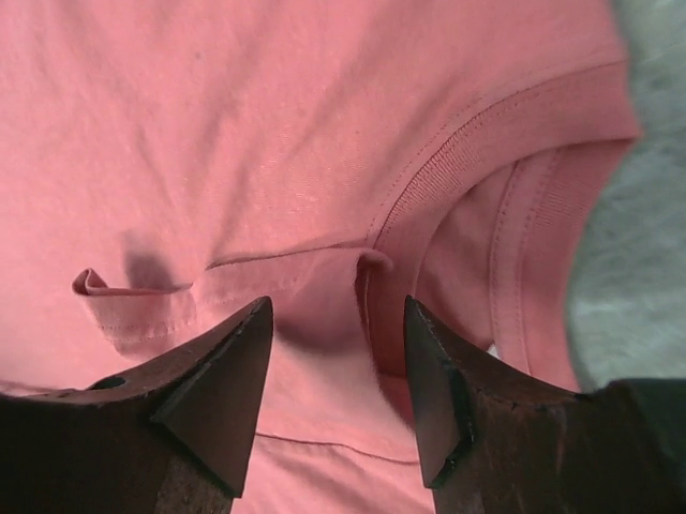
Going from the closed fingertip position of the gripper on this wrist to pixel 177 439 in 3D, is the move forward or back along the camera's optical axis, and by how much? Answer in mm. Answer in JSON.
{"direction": "back", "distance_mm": 79}

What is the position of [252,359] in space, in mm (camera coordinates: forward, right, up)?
(119, -28, -30)

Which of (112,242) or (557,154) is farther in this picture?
(112,242)

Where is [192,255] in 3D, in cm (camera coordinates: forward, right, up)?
(21.1, -8.0, 0.0)

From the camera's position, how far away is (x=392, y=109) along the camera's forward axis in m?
0.143

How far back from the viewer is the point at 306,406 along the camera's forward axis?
0.178 m

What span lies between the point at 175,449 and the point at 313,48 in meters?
0.130

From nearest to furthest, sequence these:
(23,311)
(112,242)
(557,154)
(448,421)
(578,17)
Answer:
1. (448,421)
2. (578,17)
3. (557,154)
4. (112,242)
5. (23,311)

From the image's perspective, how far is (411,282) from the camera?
16.6 cm

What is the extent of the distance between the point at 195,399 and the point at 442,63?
4.57 inches

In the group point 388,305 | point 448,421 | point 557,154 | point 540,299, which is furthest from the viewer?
point 388,305

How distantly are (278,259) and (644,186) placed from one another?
137 millimetres

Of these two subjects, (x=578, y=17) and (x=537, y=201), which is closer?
(x=578, y=17)

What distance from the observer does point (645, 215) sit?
12.8 centimetres

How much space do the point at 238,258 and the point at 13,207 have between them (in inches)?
6.67

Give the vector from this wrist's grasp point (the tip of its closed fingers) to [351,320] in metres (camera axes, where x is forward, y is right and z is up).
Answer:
(0.007, 0.005, -0.006)

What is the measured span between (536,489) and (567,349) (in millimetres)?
121

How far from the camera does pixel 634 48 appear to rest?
0.373 feet

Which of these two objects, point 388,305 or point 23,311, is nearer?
point 388,305

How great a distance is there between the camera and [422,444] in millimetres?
106

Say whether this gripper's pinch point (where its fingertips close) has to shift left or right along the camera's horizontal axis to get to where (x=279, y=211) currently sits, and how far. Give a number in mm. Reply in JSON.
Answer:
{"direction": "left", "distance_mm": 26}

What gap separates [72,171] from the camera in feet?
0.731

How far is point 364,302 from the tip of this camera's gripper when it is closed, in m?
0.020

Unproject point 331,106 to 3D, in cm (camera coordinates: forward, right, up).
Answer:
(15.2, -0.7, 5.3)

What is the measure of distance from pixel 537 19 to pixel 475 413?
107mm

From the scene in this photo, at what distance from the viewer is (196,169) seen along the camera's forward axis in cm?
18.8

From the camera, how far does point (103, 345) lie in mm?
281
